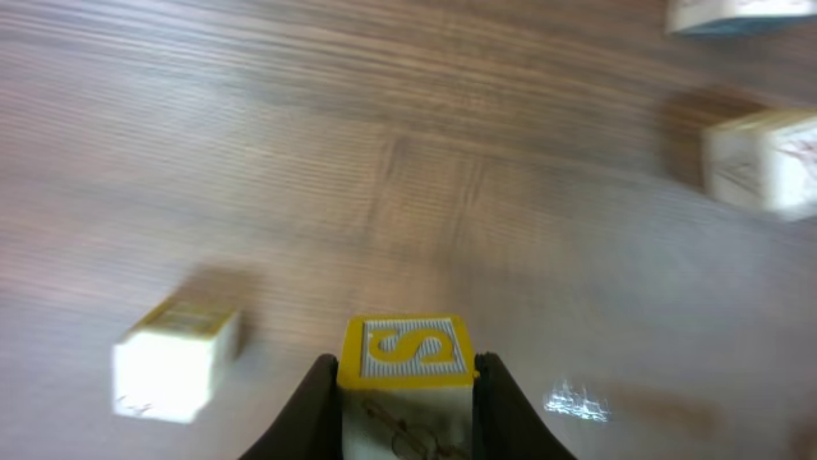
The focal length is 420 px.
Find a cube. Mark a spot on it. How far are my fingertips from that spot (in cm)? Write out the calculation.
Where the fingertips would meet: at (405, 378), depth ≈ 9.5 cm
Cube: at (174, 352), depth ≈ 14.6 cm
Forward = object depth − fingertip depth = 14.6 − 9.5 = 5.1 cm
Right of the fingertips ≈ -8.3 cm
Down from the fingertips ≈ 0.9 cm
Total distance = √(forward² + right² + down²) = √(5.1² + (-8.3)² + 0.9²) = 9.8 cm
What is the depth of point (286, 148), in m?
0.154
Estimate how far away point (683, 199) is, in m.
0.165
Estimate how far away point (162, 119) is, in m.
0.149
